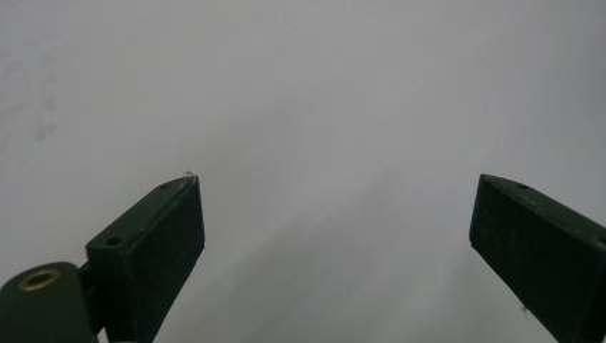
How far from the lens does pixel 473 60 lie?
19.2cm

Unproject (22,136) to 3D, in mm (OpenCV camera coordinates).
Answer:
(-161, -20, 176)

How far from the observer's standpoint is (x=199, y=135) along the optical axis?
0.564 ft

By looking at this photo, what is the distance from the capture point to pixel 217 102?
18.4 centimetres

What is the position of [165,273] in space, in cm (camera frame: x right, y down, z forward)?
(-3.3, 2.5, 7.4)

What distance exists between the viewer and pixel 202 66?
0.658ft

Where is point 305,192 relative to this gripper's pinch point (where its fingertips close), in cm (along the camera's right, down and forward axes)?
(-0.9, 0.3, 3.8)

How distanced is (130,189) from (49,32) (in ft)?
0.540

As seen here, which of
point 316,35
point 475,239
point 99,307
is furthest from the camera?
point 316,35

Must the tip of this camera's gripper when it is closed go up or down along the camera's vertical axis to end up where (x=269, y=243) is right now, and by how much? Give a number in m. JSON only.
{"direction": "down", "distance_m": 0.025}

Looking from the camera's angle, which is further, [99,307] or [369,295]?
[369,295]

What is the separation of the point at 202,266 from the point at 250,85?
0.110 m

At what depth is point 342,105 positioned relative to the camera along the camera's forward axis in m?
0.178

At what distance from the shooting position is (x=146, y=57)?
207 millimetres

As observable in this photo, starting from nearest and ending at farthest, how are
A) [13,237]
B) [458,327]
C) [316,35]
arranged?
[458,327]
[13,237]
[316,35]

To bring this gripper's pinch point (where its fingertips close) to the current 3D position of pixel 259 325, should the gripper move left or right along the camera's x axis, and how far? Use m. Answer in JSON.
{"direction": "left", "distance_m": 0.027}

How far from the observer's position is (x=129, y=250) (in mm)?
61

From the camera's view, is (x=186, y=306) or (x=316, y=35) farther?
(x=316, y=35)

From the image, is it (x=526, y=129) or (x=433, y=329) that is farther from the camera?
(x=526, y=129)

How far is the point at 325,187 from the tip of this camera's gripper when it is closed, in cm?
3.8

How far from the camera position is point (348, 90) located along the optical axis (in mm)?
184

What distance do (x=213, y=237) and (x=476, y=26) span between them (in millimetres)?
215

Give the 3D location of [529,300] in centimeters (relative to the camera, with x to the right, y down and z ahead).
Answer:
(5.7, 3.2, 7.7)

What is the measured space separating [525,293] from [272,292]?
3.44 inches

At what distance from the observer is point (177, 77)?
0.643 ft

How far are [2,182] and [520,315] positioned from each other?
25.0 cm

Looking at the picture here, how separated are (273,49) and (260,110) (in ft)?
0.177
